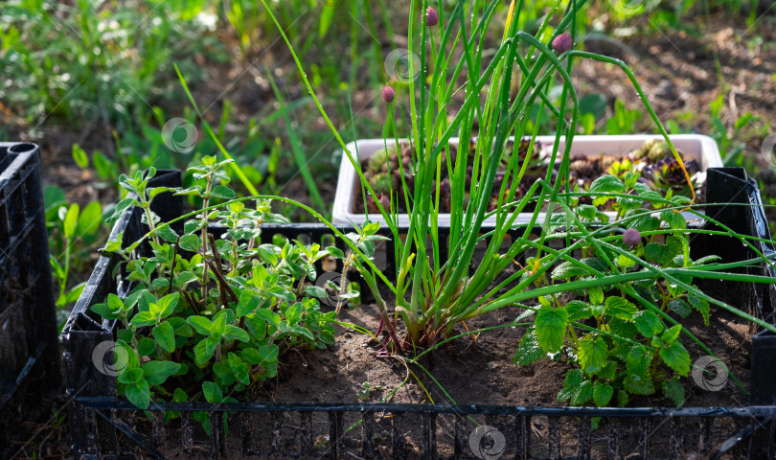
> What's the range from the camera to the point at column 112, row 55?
~1927 mm
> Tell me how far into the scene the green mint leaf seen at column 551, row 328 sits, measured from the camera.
~935 mm
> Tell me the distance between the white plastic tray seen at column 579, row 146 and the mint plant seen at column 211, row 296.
~573 mm
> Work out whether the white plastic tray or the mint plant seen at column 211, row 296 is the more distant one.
the white plastic tray
